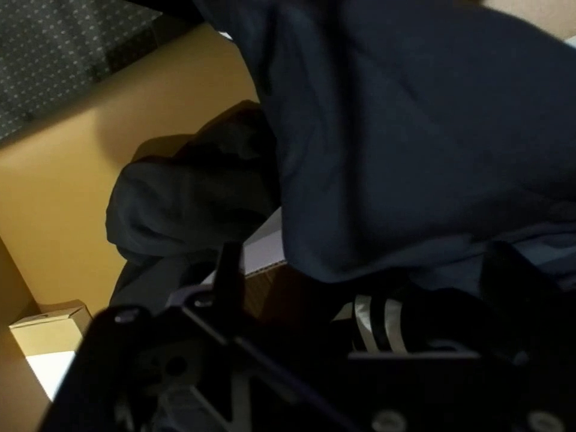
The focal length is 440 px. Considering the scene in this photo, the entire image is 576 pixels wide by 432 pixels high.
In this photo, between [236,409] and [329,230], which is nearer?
[236,409]

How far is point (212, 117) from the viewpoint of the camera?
47.1 cm

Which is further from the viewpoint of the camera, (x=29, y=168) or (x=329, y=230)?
(x=29, y=168)

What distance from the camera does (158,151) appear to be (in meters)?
0.50

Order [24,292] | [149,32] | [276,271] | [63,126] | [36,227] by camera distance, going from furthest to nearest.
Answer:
[149,32]
[24,292]
[36,227]
[63,126]
[276,271]

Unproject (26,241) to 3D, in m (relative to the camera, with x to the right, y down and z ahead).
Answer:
(-0.380, 0.037, 0.637)

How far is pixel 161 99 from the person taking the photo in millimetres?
495

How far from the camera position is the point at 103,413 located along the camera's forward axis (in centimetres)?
7.8

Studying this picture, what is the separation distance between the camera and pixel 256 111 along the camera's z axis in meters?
0.44

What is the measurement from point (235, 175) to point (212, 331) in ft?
1.03

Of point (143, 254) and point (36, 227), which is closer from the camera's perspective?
point (143, 254)

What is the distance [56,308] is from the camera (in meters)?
0.64

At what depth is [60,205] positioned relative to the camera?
58.5 centimetres

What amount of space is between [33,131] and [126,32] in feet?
1.73

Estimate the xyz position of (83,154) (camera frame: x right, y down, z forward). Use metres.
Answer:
(-0.256, -0.077, 0.548)

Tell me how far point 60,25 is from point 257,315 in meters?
1.09

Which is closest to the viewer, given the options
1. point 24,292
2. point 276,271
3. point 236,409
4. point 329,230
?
point 236,409

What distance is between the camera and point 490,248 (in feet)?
0.51

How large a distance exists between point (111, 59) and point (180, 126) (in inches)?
27.17

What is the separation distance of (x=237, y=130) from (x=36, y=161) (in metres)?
0.33

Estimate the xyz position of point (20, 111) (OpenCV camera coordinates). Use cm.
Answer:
(-71.6, -28.1, 117.3)

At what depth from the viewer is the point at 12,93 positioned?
1169mm

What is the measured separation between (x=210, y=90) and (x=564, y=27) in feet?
1.07
